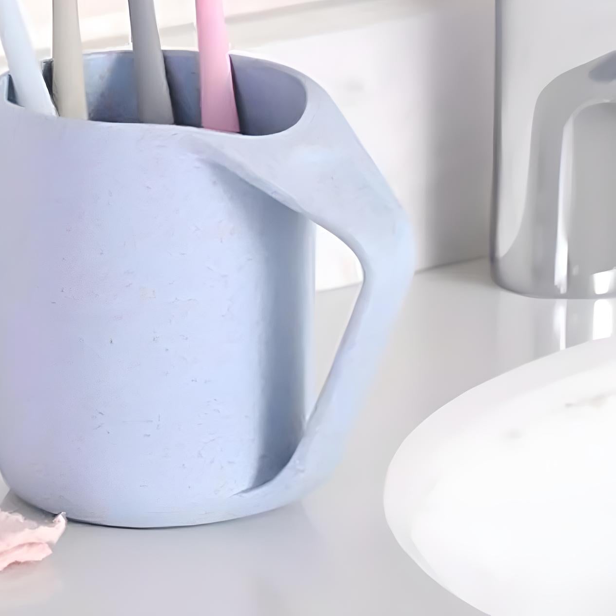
The camera sees the cup handle located at (354,219) at a depth of 21.0 inches.
Looking through the camera, the spot at pixel (111,251) is about 21.3 inches away.
The camera is separated from the light blue toothbrush holder located at (179,297) by 21.4 inches.
Comparing the spot at pixel (524,76) with the spot at pixel (38,463), the object at greater depth is the spot at pixel (524,76).
The distance from the camera to the spot at pixel (100,282) is 21.4 inches.
